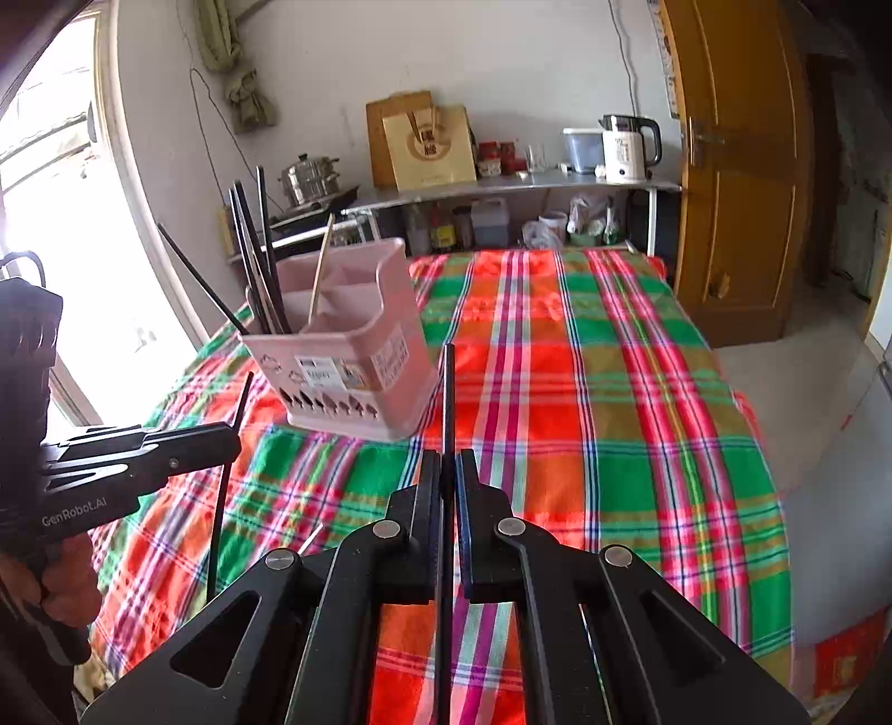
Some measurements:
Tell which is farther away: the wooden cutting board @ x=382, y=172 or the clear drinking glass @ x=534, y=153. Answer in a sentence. The wooden cutting board is farther.
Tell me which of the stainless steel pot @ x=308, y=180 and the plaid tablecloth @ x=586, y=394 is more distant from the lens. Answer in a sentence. I think the stainless steel pot.
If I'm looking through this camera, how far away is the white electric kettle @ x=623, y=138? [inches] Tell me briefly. About 31.0 inches.
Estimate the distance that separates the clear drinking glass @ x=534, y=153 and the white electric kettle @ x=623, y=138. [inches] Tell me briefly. Roughly 19.0 inches.
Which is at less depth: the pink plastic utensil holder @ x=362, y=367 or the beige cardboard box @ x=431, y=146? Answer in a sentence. The pink plastic utensil holder is closer.
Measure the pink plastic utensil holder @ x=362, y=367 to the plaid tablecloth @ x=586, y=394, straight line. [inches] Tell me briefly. About 7.4 inches apart.
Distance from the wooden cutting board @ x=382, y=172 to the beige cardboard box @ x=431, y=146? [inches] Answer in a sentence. That's roughly 14.8 inches.
